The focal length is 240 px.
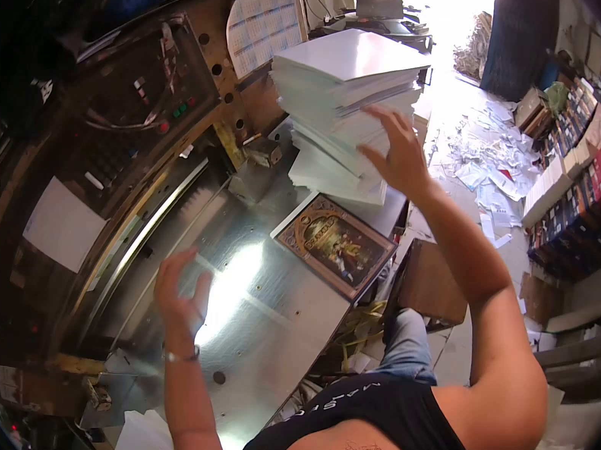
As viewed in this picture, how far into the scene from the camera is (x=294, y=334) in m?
1.060

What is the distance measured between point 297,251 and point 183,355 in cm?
42.1

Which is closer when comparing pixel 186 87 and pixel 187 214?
pixel 186 87

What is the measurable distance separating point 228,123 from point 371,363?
1277 mm

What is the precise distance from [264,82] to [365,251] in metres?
0.561

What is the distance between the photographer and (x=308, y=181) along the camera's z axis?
73.5cm

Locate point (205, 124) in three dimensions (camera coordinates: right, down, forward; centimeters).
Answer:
(-22.9, -24.4, 49.9)

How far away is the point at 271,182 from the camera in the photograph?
78.1 centimetres

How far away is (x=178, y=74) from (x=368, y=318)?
1335 millimetres

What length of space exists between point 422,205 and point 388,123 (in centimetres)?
13.7

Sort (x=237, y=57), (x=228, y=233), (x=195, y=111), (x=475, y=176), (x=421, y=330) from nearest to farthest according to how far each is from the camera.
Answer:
(x=195, y=111)
(x=237, y=57)
(x=421, y=330)
(x=228, y=233)
(x=475, y=176)

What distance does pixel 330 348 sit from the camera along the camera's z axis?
3.778 ft

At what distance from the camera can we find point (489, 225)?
4.063 ft

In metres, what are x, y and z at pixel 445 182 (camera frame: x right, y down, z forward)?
(1.087, -0.315, 1.504)

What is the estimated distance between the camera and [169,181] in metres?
0.575

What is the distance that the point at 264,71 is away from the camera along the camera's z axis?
0.562 metres

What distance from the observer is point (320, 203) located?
0.709 metres

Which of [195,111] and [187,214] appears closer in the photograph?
[195,111]

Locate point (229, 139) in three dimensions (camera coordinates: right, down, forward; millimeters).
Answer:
(-203, -244, 621)

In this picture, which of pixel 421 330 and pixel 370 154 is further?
pixel 421 330

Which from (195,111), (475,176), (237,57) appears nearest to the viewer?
(195,111)

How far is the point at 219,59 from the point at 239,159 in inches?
12.36

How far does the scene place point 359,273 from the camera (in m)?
0.594
